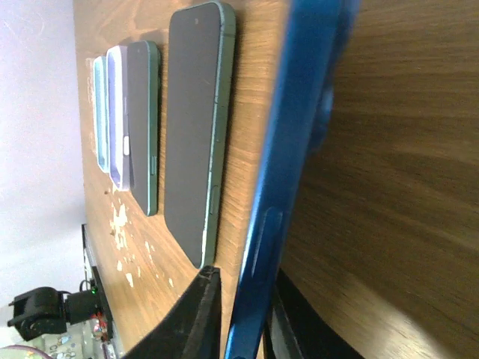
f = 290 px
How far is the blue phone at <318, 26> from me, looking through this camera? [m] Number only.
0.060

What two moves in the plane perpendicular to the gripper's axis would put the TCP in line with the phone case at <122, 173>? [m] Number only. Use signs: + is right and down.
-0.125, 0.058

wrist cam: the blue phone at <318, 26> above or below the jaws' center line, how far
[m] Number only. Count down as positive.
-0.074

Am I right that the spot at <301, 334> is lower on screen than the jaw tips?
yes

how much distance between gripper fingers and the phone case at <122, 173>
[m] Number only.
0.250

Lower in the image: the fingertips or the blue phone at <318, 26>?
the fingertips

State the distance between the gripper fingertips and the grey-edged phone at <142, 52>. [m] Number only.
0.199

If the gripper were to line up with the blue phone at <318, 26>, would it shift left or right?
right

